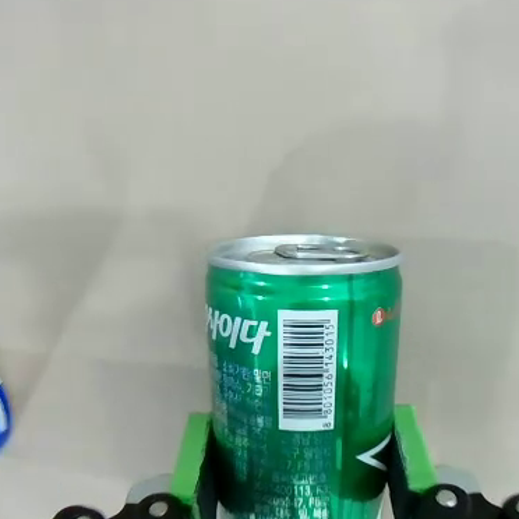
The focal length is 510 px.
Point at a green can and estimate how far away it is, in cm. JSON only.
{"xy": [303, 309], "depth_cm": 11.1}
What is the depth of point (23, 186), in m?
0.159
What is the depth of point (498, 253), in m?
0.164
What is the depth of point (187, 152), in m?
0.156
